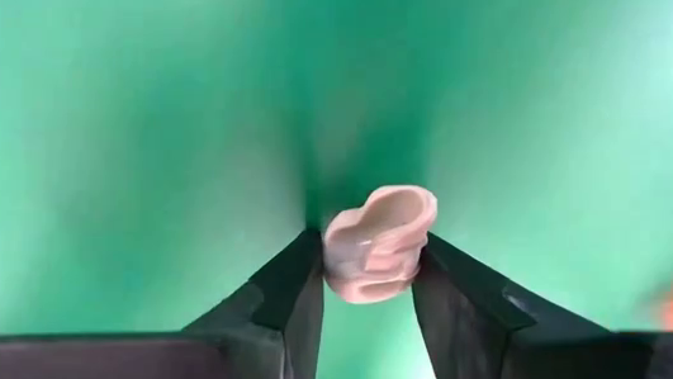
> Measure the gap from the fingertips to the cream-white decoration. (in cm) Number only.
1.9
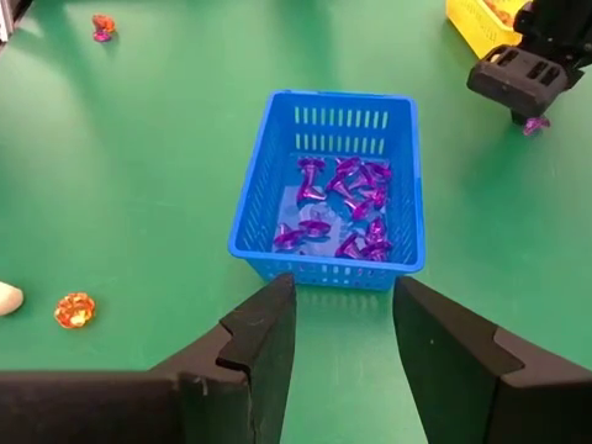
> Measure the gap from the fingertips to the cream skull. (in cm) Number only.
26.2
